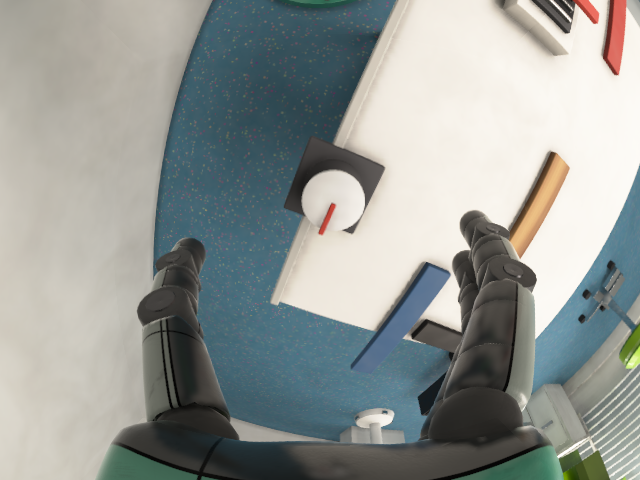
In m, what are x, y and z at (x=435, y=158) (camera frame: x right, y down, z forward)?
(0.106, -0.075, 0.217)

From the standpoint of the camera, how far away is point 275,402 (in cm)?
184.7

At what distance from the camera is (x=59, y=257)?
20.82 inches

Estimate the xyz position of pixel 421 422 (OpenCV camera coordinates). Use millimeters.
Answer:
(995, 1790, 2009)

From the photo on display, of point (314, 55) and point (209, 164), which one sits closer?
point (314, 55)

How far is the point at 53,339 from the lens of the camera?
0.520 m

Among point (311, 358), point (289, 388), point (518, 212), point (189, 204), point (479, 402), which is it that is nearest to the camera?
point (479, 402)

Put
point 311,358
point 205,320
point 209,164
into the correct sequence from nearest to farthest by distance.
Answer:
point 209,164
point 205,320
point 311,358

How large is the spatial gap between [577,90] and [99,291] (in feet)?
4.642

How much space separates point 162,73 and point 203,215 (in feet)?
2.161

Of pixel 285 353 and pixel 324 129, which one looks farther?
pixel 285 353

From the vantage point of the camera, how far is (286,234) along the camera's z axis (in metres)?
1.161

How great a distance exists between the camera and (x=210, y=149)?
99.8cm

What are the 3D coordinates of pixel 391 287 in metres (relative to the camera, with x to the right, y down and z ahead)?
(0.080, 0.053, 0.282)

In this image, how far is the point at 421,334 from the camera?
0.302 meters

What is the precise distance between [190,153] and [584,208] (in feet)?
4.106

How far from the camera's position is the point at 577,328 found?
1.447 m

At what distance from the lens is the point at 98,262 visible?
75.9cm

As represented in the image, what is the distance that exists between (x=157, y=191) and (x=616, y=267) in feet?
10.173

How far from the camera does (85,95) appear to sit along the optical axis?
42.6 centimetres

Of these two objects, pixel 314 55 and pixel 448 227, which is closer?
pixel 448 227

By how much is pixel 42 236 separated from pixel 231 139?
790 mm

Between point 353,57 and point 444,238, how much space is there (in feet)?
2.911
